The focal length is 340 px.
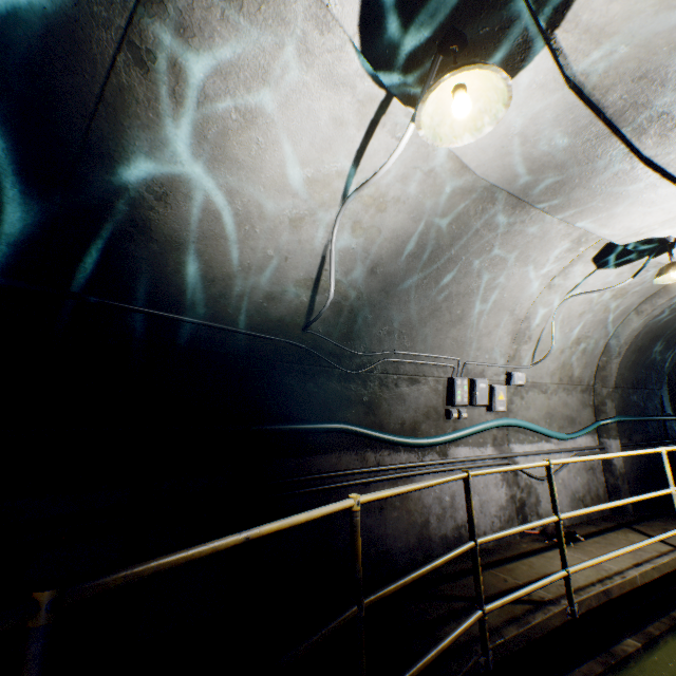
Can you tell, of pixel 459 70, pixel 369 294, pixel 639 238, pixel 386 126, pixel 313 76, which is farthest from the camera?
pixel 639 238

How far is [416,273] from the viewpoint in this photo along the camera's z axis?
12.9 feet

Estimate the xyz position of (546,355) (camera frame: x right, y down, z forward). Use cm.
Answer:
(329, 27, 533)

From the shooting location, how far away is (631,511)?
5.91 meters

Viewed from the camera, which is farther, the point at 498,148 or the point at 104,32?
the point at 498,148

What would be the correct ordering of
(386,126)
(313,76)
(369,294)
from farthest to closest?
(369,294) > (386,126) > (313,76)

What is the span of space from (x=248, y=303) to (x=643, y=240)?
4.78m

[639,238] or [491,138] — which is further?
[639,238]

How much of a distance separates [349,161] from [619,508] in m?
7.25

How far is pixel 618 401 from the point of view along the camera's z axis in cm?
683

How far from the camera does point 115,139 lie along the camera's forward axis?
75.4 inches

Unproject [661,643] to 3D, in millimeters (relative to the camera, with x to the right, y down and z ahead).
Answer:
(3607, 3407, 3766)

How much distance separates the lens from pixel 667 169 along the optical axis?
313 cm

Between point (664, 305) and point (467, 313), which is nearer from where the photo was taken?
point (467, 313)

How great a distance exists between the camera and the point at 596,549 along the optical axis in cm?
436

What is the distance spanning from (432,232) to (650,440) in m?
7.10

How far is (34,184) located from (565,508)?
24.2 ft

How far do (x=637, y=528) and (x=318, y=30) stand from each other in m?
7.35

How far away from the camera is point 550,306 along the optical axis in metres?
5.21

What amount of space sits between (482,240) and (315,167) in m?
2.26

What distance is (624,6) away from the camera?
1800 mm

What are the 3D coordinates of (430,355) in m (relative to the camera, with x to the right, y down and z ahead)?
(1.23, 0.23, 4.48)

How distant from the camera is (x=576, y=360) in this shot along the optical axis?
6.10 metres
